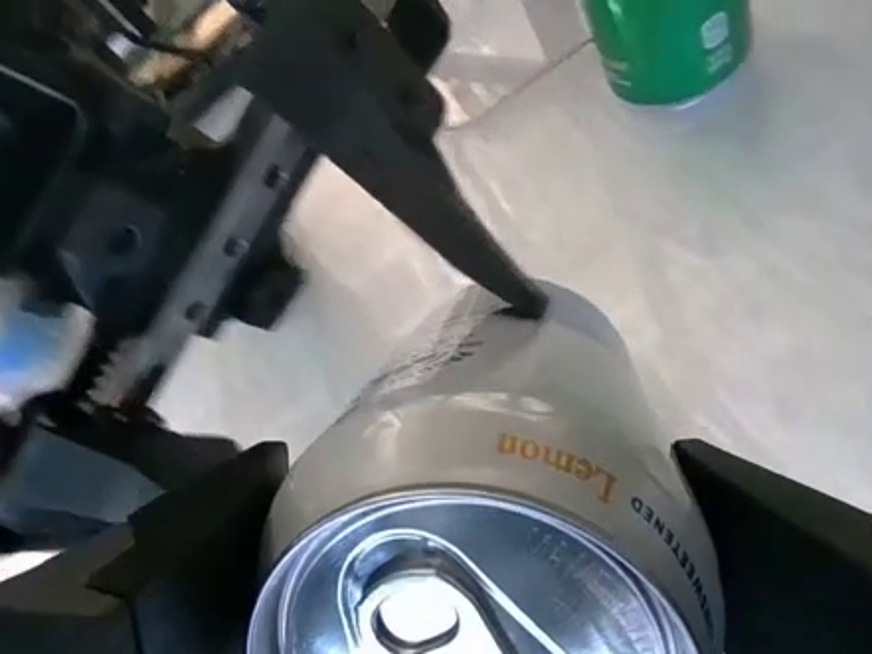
Operator: For this image, determine the depth of the can seen at [491, 581]. (in millimeters) Digits only.
Robot: 80
